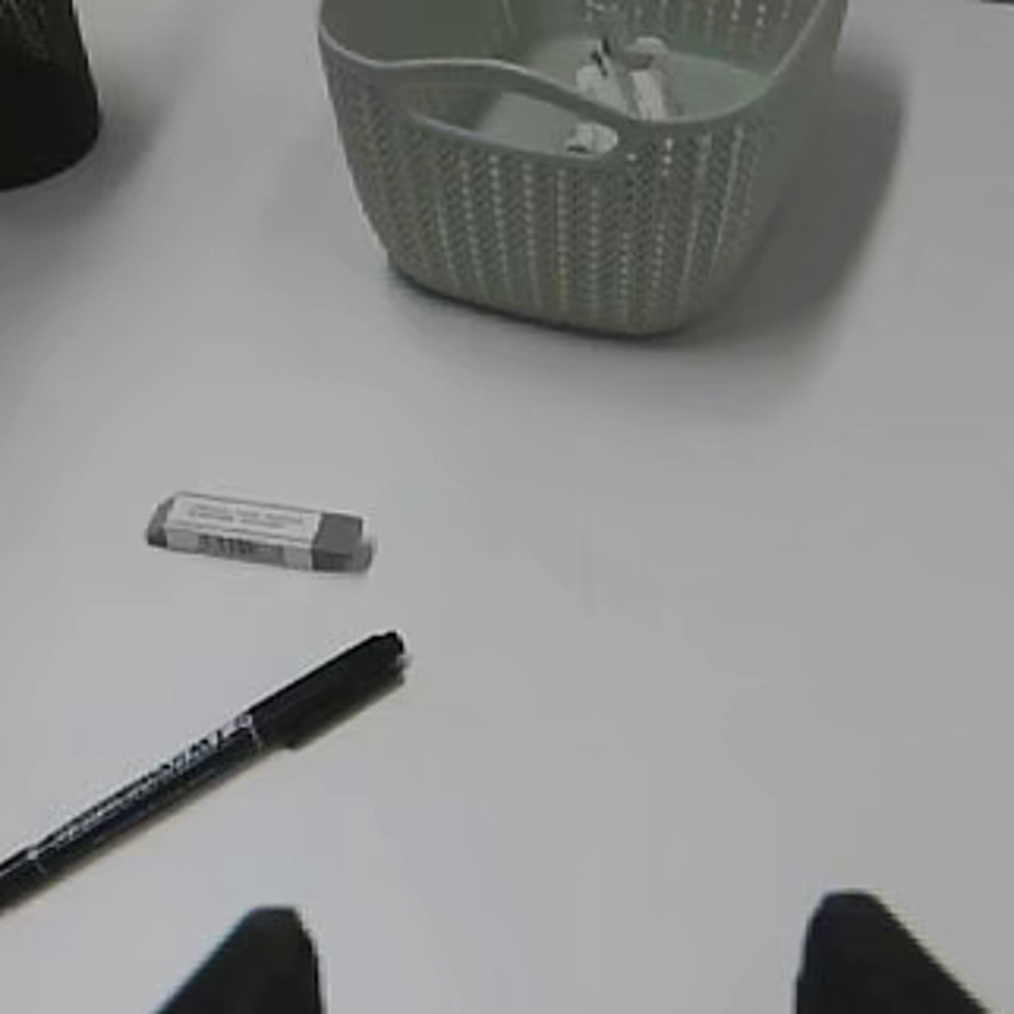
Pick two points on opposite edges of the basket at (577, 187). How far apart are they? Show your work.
Real size ≈ 14.0 cm
Edge pixels: (347, 168), (791, 168)
Size in the image = 791 − 347 = 444 px
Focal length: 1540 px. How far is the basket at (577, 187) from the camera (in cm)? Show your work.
Depth = focal length × real size ÷ size in the image = 1540 × 14.0 ÷ 444 = 48.6 cm
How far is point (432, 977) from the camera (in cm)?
36.8
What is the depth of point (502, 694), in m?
0.421
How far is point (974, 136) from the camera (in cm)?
58.6
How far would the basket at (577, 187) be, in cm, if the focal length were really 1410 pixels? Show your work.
Depth = focal length × real size ÷ size in the image = 1410 × 14.0 ÷ 444 = 44.5 cm
